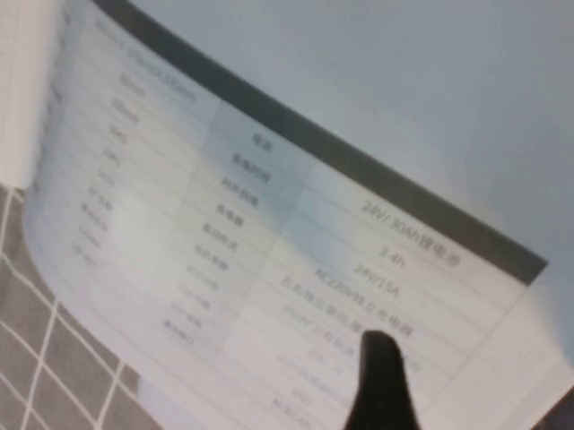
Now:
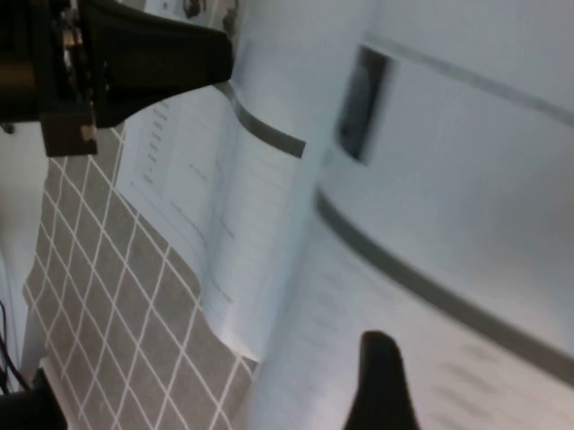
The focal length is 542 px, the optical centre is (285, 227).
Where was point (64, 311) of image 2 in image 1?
out of view
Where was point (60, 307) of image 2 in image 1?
out of view
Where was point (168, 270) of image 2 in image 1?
out of view
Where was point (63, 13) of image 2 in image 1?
out of view
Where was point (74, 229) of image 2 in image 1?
out of view
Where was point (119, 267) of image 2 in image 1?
out of view
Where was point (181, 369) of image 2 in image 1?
out of view
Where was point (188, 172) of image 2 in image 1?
out of view
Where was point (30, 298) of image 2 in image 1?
out of view
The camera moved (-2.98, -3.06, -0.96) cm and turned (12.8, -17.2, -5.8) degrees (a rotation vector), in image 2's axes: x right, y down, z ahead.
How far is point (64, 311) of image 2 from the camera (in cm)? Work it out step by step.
Match in image 1: out of view, so can't triangulate
Depth ~ 50.7 cm
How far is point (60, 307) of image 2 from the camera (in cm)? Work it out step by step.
Match in image 1: out of view, so can't triangulate
Depth ~ 51.3 cm
